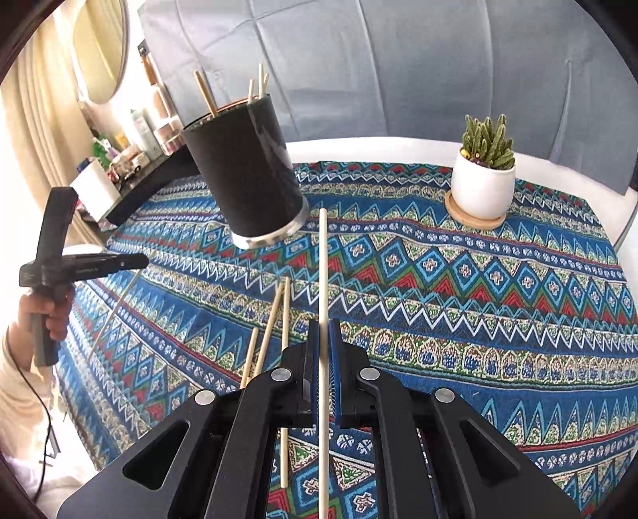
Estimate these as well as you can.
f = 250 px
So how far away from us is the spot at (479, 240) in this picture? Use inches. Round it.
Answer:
9 in
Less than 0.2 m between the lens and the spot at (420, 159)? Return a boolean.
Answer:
false
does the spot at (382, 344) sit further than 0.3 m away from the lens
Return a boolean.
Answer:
false
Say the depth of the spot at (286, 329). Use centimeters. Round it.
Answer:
21 cm
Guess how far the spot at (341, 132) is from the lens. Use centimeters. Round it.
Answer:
45 cm
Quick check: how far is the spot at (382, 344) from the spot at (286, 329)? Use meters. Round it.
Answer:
0.08 m
